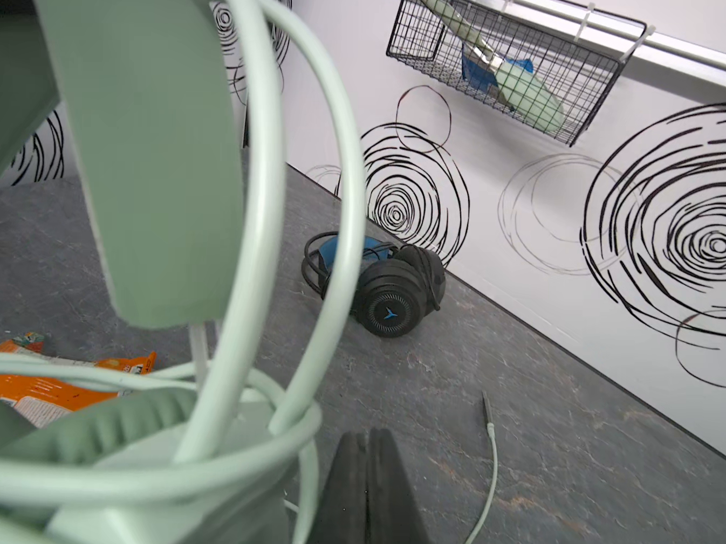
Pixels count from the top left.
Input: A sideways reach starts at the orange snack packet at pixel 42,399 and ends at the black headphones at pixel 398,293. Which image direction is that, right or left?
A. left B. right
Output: B
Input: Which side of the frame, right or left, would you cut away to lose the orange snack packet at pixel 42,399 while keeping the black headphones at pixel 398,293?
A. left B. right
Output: A
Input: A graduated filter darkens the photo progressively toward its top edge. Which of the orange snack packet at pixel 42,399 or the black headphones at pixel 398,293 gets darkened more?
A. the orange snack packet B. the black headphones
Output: B
